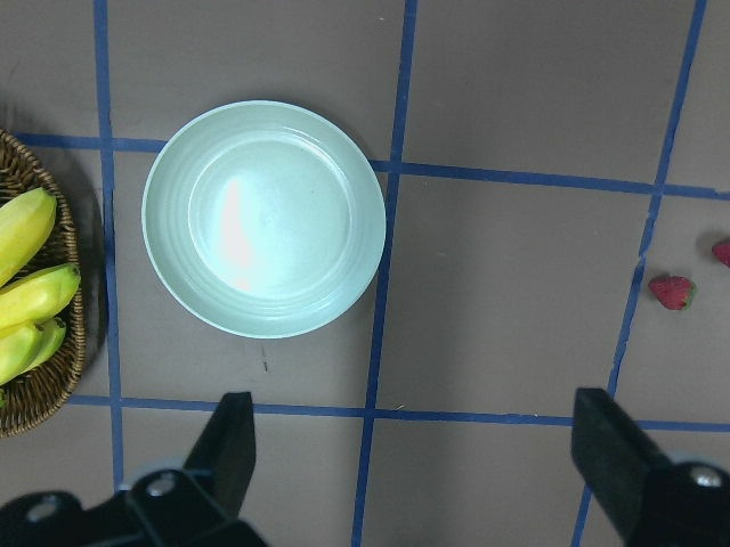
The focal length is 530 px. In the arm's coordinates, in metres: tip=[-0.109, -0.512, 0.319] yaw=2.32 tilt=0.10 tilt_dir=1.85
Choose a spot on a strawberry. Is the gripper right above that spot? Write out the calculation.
Strawberry: at (673, 291)
Going straight down, the gripper lands at: (364, 229)
Error right in the picture: about 0.278 m
Error up in the picture: about -0.064 m
Picture right, in the arm's axes = (cos(yaw), sin(yaw)) = (cos(2.32), sin(2.32)) = (-0.681, 0.732)
Picture up, in the arm's axes = (-sin(yaw), cos(yaw)) = (-0.732, -0.681)
Move = error right * picture right + error up * picture up = 0.278 * (-0.681, 0.732) + (-0.064) * (-0.732, -0.681) = (-0.142, 0.247) m
Goal = tip + move = (-0.109, -0.512) + (-0.142, 0.247) = (-0.251, -0.265) m
Distance to move = sqrt((-0.142)^2 + 0.247^2) = 0.285 m
Lined up (within 0.02 m)? 0.285 >= 0.02, so no
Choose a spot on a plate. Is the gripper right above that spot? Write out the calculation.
Plate: at (265, 210)
Going straight down, the gripper lands at: (364, 229)
Error right in the picture: about -0.083 m
Error up in the picture: about 0.017 m
Picture right, in the arm's axes = (cos(yaw), sin(yaw)) = (cos(2.32), sin(2.32)) = (-0.681, 0.732)
Picture up, in the arm's axes = (-sin(yaw), cos(yaw)) = (-0.732, -0.681)
Move = error right * picture right + error up * picture up = -0.083 * (-0.681, 0.732) + 0.017 * (-0.732, -0.681) = (0.044, -0.072) m
Goal = tip + move = (-0.109, -0.512) + (0.044, -0.072) = (-0.065, -0.584) m
Distance to move = sqrt(0.044^2 + (-0.072)^2) = 0.084 m
Lined up (within 0.02 m)? 0.084 >= 0.02, so no
